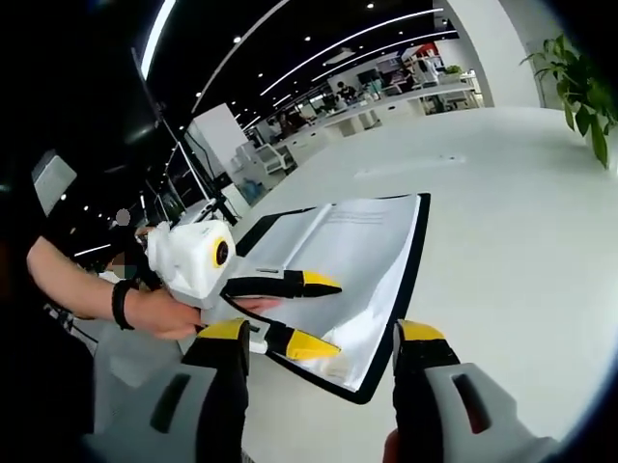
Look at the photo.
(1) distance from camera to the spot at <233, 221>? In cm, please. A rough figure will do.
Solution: Its depth is about 83 centimetres.
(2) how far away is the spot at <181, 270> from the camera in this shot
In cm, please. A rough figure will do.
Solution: Maybe 14 centimetres.
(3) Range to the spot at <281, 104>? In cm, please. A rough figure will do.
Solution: It's about 471 centimetres away.
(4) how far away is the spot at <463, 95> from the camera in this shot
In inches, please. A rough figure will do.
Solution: About 92 inches from the camera.
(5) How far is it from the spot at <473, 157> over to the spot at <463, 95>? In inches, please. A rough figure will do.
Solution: Straight line: 155 inches.
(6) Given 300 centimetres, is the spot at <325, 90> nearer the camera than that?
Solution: No
